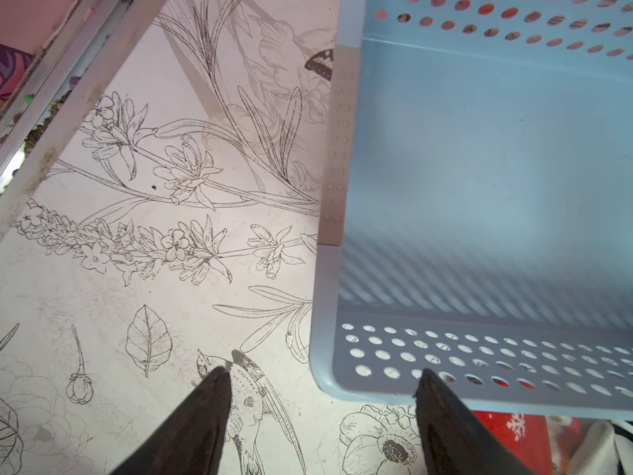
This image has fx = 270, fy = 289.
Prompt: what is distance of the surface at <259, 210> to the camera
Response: The depth is 0.197 m.

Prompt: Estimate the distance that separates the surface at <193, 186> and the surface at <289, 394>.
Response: 0.163 m or so.

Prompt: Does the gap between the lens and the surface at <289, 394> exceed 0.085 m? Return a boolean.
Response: true

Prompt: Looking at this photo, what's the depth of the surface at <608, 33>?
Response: I'd say 0.161 m.

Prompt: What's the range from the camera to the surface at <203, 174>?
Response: 0.193 m from the camera.

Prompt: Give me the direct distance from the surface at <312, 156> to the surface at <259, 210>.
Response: Somewhere around 0.054 m.

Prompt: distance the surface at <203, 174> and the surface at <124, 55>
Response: ~0.092 m

